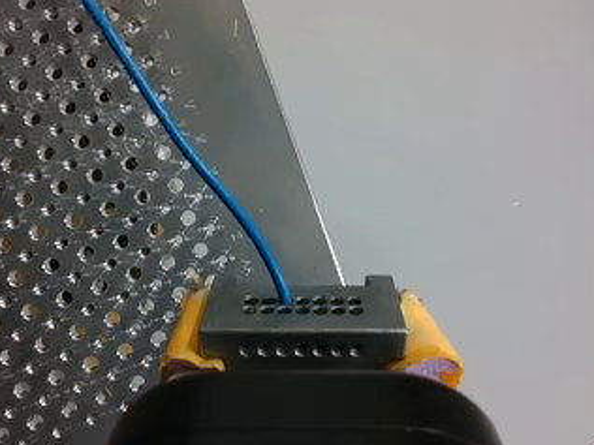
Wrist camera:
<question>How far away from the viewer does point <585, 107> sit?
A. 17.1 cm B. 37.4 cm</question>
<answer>B</answer>
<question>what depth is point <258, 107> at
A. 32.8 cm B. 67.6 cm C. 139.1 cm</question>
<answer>A</answer>
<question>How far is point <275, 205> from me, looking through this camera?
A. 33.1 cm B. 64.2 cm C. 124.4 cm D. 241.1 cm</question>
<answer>A</answer>
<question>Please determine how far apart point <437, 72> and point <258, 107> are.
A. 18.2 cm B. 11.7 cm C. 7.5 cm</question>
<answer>B</answer>
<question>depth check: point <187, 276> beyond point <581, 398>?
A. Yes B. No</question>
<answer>B</answer>
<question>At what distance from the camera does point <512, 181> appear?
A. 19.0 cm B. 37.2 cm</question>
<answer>B</answer>
